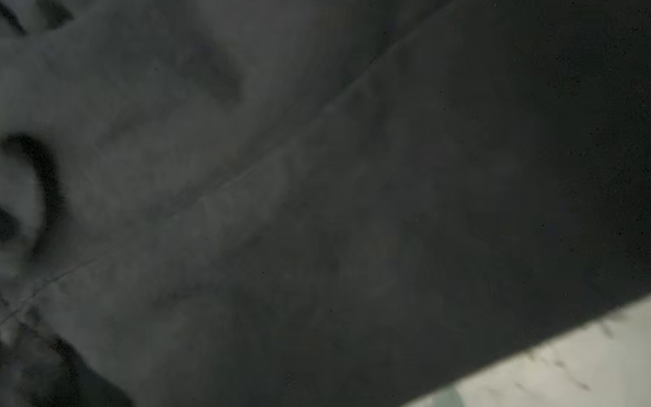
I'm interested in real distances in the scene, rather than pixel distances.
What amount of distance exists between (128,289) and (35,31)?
5.7 cm

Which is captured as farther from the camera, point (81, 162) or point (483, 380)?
point (483, 380)

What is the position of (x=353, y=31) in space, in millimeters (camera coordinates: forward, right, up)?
(98, 4, 31)

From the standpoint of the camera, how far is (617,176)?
0.12 metres

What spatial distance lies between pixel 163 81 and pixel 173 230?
0.096ft

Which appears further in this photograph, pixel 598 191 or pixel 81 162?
pixel 598 191

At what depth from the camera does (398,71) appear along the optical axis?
0.337 ft

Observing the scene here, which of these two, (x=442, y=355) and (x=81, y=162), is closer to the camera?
(x=81, y=162)

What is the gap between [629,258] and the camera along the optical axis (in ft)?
0.39

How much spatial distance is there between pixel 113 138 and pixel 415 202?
2.55 inches

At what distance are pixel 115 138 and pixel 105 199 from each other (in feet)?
0.04

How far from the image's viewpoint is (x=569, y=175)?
0.11m

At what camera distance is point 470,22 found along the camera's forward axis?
105 mm

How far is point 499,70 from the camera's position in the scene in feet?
0.35

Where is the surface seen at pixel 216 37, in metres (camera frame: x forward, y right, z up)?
(0.095, -0.022, 0.031)

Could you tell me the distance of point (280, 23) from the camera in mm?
95

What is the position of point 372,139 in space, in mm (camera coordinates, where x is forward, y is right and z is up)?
(104, 8, 12)

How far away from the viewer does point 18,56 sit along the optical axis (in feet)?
0.30

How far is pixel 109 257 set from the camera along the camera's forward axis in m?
0.10

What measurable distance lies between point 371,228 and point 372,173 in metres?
0.01

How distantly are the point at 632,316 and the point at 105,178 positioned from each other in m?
0.12
